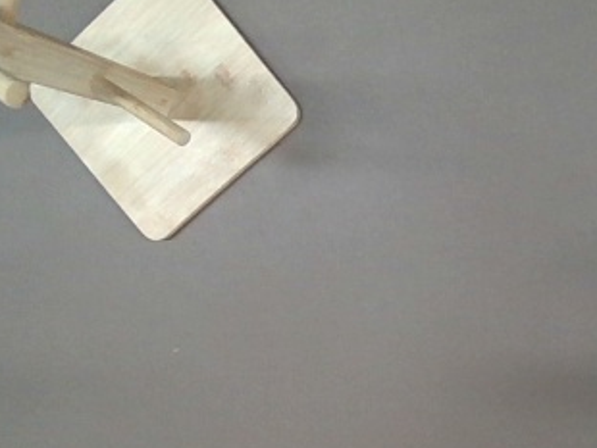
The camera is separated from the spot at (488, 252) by 57.3 centimetres.
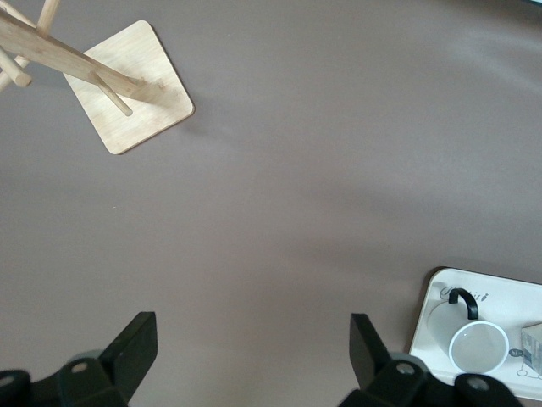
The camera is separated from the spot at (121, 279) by 58.5 centimetres.
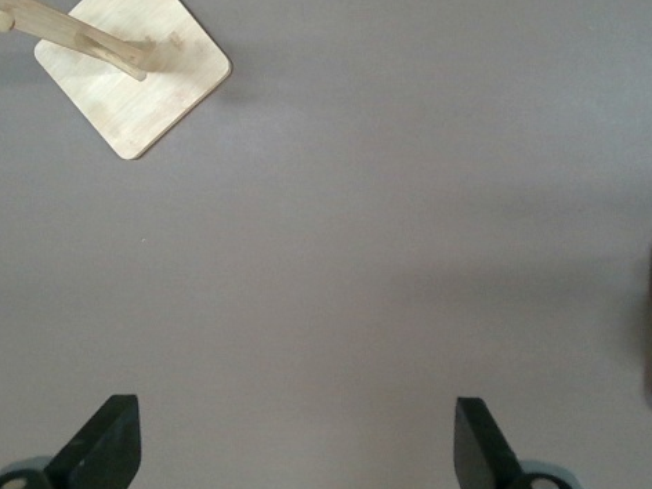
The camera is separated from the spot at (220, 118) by 58.4 centimetres.
